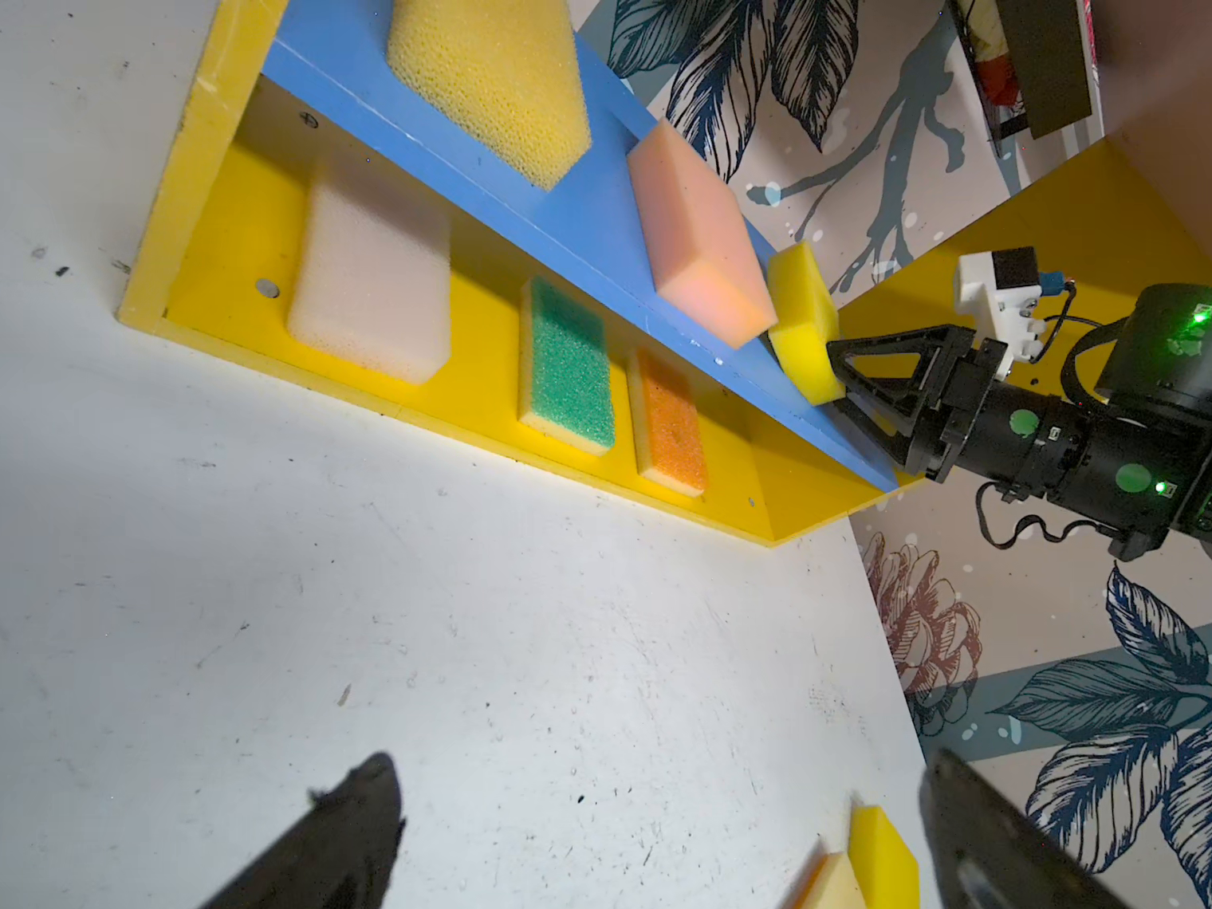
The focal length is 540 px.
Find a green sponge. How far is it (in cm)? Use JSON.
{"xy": [562, 380], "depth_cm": 36.8}
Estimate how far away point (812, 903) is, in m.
0.372
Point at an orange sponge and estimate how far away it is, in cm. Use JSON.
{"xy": [706, 270], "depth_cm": 26.2}
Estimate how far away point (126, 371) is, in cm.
21.4
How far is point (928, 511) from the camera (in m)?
0.800
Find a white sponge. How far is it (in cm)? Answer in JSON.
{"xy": [371, 290], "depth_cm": 27.0}
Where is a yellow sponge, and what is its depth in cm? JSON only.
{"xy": [482, 54], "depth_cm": 18.4}
